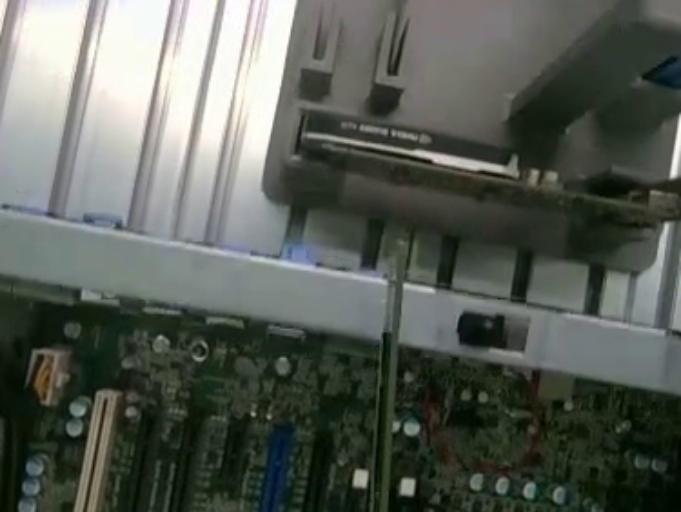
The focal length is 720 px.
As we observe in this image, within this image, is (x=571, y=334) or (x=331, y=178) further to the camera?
(x=331, y=178)

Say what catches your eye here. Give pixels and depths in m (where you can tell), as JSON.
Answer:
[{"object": "motherboard", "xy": [211, 463], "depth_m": 0.333}, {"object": "ram", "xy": [387, 409]}]

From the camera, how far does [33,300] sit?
1.066ft

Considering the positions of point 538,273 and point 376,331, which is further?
point 538,273

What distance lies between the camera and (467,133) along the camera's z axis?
14.48 inches

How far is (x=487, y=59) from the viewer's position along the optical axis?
37.3cm

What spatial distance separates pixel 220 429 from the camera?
1.100 ft

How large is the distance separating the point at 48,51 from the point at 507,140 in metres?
0.236

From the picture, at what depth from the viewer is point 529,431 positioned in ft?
1.135

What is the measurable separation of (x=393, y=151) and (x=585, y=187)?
0.123 metres

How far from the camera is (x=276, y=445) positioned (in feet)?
1.091

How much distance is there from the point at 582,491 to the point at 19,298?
0.279 metres

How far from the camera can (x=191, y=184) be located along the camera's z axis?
36.2 centimetres

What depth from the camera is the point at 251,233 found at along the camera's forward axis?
36.2cm

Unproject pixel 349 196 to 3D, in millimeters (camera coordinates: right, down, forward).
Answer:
(5, -29, 363)

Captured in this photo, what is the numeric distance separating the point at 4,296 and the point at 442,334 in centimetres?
19.1

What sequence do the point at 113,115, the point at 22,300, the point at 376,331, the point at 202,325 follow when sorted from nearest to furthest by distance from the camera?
the point at 376,331 < the point at 22,300 < the point at 202,325 < the point at 113,115

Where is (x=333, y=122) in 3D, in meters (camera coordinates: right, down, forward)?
(-0.003, -0.054, 0.296)
